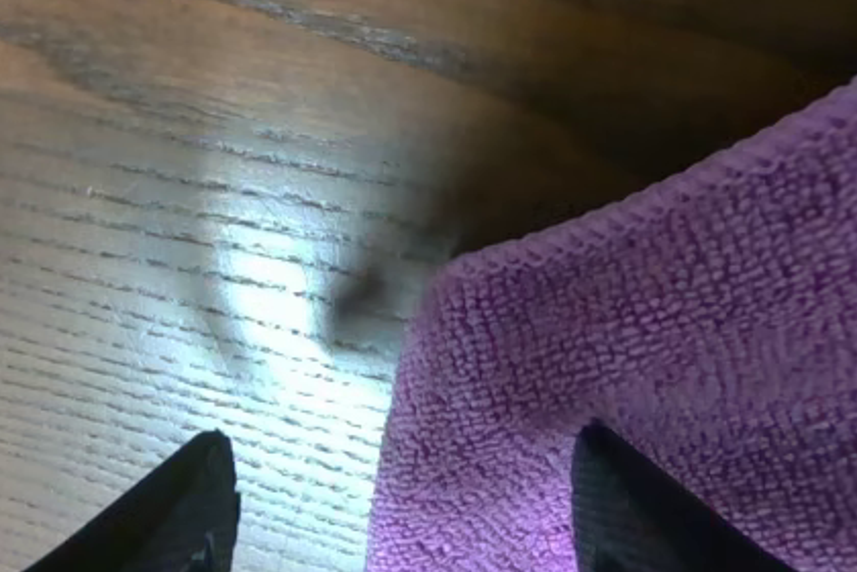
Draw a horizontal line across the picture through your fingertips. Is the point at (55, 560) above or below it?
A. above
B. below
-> B. below
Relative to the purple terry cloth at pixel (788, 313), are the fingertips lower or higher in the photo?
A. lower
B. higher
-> A. lower
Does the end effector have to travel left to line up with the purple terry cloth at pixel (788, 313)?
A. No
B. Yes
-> A. No
